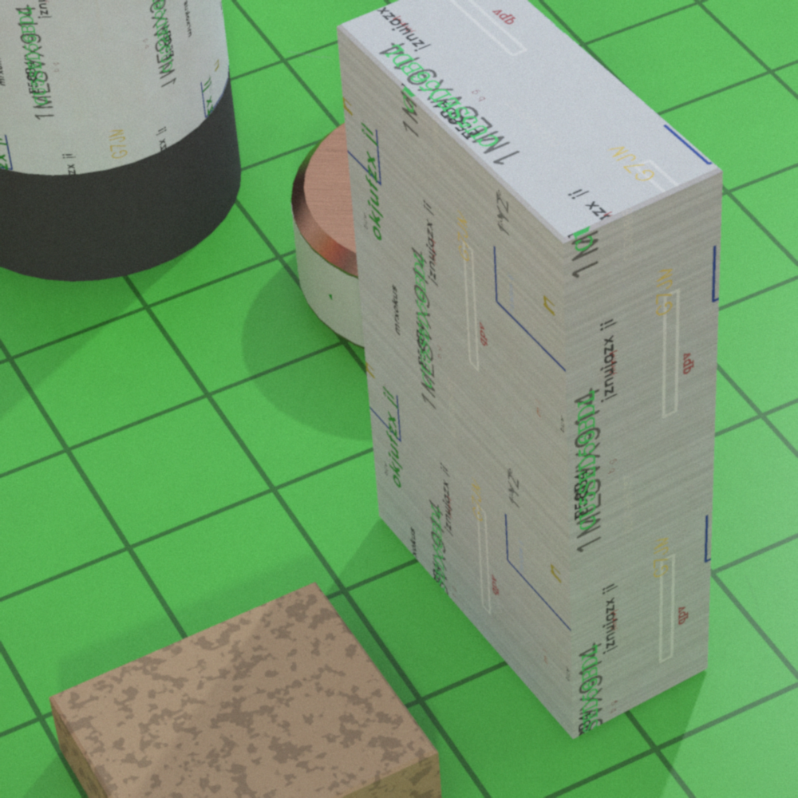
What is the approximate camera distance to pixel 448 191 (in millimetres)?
618

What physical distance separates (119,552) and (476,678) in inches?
4.11

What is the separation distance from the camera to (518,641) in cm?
69.3

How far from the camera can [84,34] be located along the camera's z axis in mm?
761

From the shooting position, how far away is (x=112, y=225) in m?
0.81

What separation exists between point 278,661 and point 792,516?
146mm

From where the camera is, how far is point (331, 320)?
790 mm

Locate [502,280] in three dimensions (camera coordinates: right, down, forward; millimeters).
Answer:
(22, -26, 612)

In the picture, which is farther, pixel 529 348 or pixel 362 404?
pixel 362 404

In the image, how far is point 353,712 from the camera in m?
0.67

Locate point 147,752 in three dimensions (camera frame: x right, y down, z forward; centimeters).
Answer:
(-5.9, 8.3, 66.6)

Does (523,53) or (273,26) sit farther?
(273,26)

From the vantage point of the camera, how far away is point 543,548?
654 mm

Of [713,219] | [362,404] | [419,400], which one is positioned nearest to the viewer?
[713,219]

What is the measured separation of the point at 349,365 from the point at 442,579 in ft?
0.29

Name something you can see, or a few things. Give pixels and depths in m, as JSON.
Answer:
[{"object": "box", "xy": [538, 343], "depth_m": 0.609}]

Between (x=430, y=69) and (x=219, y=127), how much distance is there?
0.21 m

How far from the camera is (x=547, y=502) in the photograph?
0.64 m
